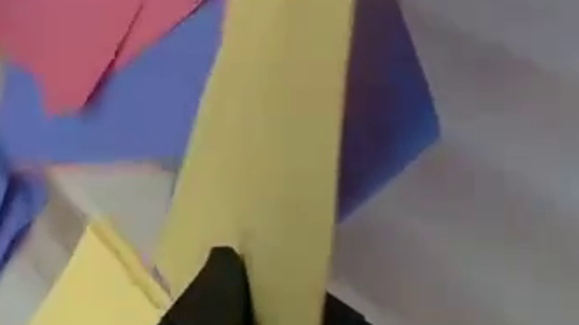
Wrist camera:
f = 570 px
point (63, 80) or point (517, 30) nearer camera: point (517, 30)
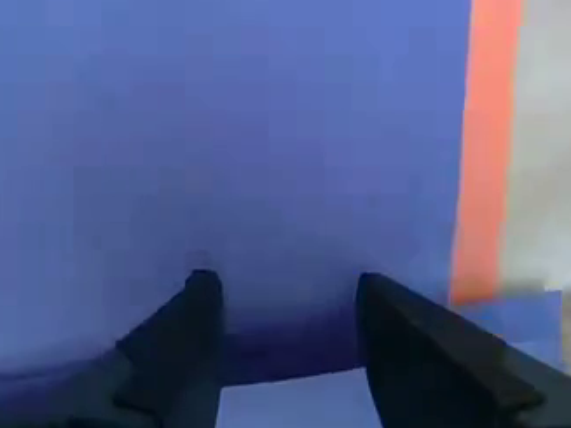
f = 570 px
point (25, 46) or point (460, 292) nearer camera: point (25, 46)
